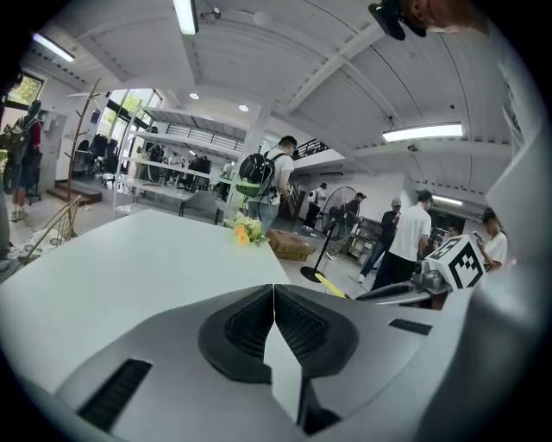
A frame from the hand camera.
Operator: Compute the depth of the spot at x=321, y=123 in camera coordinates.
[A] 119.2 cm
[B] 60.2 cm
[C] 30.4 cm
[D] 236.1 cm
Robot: [D] 236.1 cm
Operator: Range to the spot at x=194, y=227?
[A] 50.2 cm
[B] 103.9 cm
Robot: [A] 50.2 cm
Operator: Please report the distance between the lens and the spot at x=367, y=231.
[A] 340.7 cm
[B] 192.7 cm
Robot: [A] 340.7 cm
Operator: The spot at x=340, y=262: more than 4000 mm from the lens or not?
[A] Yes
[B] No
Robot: [B] No
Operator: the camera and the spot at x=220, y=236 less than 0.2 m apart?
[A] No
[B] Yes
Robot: [A] No
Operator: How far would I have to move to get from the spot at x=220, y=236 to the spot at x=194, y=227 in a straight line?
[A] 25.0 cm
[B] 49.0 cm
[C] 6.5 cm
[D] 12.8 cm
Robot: [D] 12.8 cm
